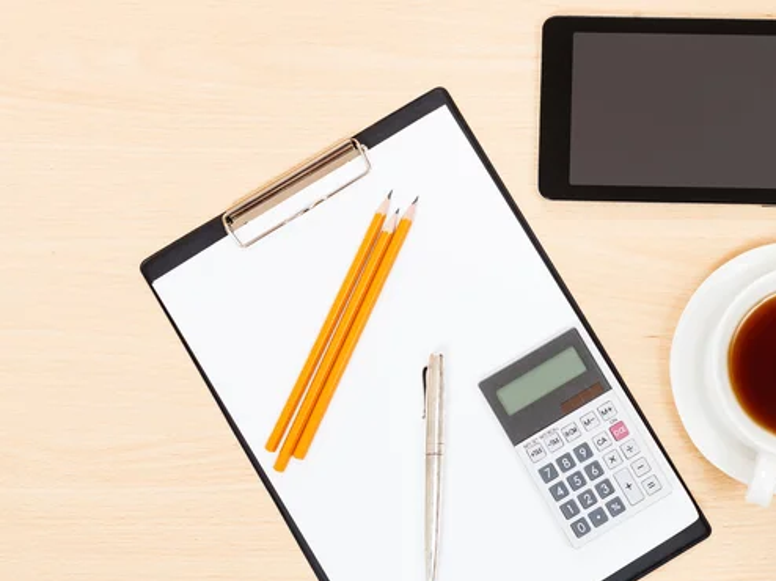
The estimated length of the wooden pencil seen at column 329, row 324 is 7.0 inches.
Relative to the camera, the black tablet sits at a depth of 36.5 inches.
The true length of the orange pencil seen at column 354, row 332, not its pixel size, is 7.0 inches.
